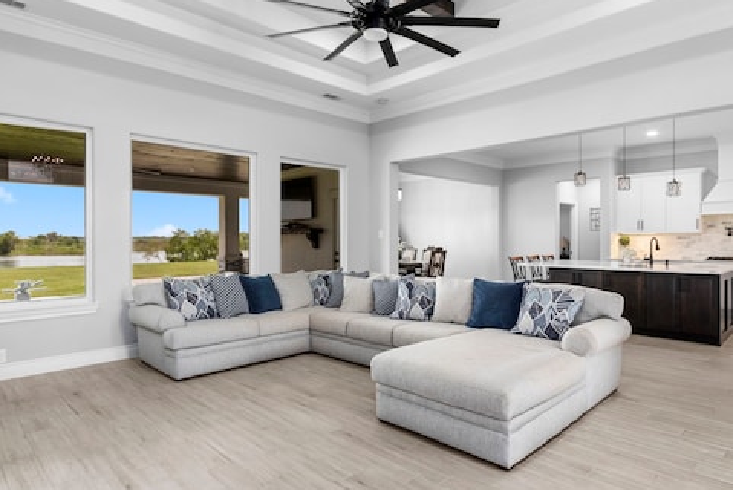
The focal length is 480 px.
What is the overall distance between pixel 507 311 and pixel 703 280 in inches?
119

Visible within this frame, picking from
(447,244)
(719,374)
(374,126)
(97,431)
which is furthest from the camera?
(447,244)

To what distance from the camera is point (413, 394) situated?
2.93m

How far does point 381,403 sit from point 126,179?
3.70 m

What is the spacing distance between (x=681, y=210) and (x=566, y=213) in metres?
3.32

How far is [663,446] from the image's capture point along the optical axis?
2699mm

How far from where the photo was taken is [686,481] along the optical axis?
2.30m

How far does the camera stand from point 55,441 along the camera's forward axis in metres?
3.07

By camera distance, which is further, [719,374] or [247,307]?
[247,307]

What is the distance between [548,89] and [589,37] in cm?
93

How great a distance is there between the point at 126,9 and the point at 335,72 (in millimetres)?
2284

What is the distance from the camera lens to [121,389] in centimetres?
409

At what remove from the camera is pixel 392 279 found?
5.18m

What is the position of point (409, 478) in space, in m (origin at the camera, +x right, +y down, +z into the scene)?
(0.23, 1.20, 2.45)

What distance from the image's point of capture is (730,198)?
22.8 feet

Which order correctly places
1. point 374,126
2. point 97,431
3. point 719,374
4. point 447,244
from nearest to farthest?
point 97,431, point 719,374, point 374,126, point 447,244

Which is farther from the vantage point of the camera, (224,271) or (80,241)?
(224,271)

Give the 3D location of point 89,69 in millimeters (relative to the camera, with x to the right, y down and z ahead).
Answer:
(-2682, -1709, 4882)

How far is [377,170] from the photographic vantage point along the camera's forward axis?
7.30 m

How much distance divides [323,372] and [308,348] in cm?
78

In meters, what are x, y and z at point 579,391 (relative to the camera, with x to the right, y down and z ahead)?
(1.41, 0.97, 3.06)

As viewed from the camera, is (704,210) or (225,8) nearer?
(225,8)

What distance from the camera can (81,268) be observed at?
5042 mm
